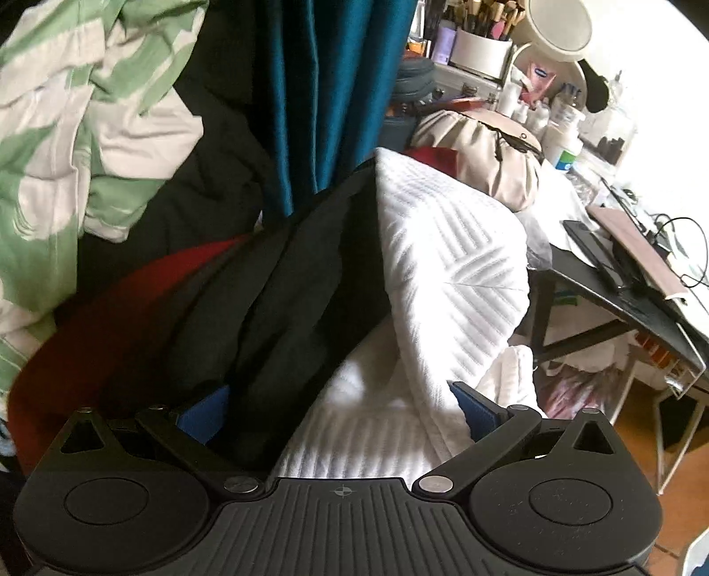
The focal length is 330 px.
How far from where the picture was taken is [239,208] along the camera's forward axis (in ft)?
0.726

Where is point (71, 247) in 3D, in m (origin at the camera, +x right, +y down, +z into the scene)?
(-0.144, -0.033, 0.134)

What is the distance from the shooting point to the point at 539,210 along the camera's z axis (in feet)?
1.546

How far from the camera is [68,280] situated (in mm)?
138

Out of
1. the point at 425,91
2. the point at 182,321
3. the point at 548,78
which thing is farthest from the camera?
the point at 548,78

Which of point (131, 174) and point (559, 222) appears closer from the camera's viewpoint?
point (131, 174)

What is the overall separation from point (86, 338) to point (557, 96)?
90.5 centimetres

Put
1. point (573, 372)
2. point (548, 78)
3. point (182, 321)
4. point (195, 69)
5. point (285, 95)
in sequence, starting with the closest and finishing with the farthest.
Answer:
1. point (182, 321)
2. point (195, 69)
3. point (285, 95)
4. point (548, 78)
5. point (573, 372)

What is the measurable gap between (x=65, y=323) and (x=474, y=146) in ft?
1.607

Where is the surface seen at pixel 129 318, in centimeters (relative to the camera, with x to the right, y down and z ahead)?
(-10.4, 0.5, 14.3)

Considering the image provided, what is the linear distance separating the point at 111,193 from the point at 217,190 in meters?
0.073

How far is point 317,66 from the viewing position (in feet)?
0.757

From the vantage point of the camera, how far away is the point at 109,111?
0.135m

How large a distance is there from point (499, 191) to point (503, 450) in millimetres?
430

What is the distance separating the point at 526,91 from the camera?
0.560m

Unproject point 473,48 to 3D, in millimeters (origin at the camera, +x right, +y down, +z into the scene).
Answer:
(275, -532, 483)

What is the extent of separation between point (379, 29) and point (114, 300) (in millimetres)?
318

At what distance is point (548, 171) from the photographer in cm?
49.3

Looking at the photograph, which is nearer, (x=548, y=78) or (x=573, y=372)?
(x=548, y=78)

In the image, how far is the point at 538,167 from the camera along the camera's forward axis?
420 mm

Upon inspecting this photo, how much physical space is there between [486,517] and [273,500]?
3.9 centimetres

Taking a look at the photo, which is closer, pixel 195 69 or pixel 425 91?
pixel 195 69

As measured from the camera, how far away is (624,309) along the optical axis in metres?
0.392
